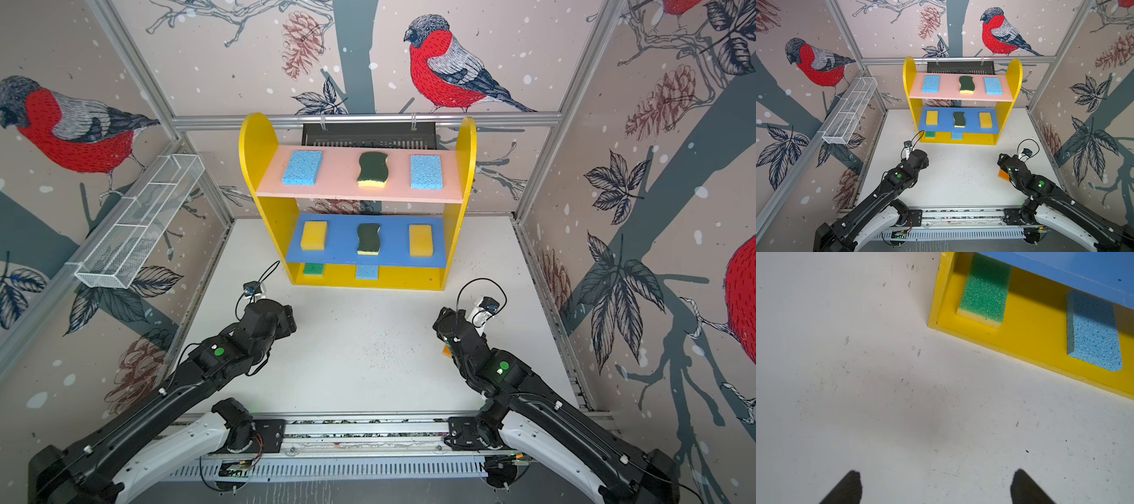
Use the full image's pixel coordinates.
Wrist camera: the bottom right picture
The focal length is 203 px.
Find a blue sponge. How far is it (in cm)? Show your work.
Pixel: (1091, 330)
Opposite edges: (1067, 331), (1117, 330)
Apparent size = √((1117 - 1067)² + (331 - 330)²) = 50 px
Real size ≈ 8.3 cm
Depth = focal length · real size / apparent size = 203 · 8.3 / 50 = 33.7 cm
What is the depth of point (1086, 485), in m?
0.248
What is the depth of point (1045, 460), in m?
0.252
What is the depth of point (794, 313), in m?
0.281
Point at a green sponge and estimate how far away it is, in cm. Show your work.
Pixel: (986, 293)
Opposite edges: (965, 284), (1007, 297)
Apparent size = √((1007 - 965)² + (297 - 284)²) = 44 px
Real size ≈ 6.6 cm
Depth = focal length · real size / apparent size = 203 · 6.6 / 44 = 30.4 cm
